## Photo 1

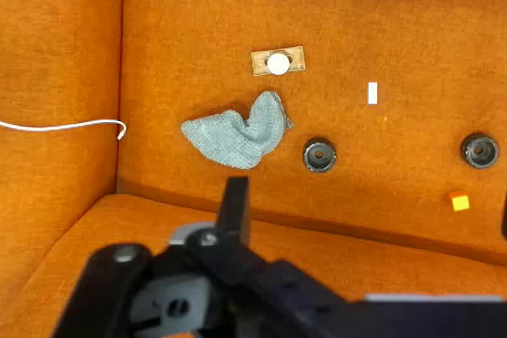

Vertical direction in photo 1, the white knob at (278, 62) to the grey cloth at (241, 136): down.
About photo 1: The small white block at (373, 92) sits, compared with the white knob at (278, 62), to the right in the photo.
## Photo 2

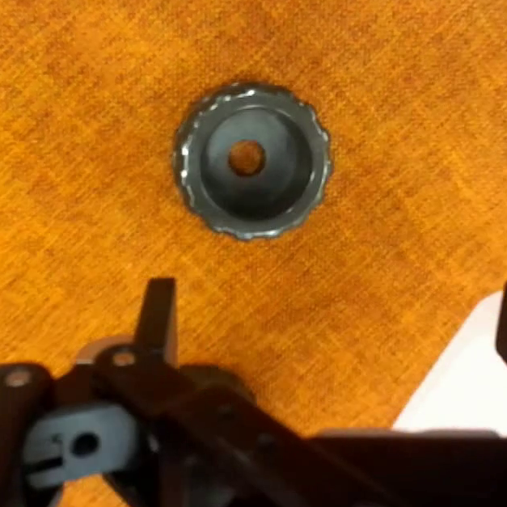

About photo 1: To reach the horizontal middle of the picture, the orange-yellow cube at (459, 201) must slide left.
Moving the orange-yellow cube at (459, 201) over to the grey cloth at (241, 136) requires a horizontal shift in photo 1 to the left.
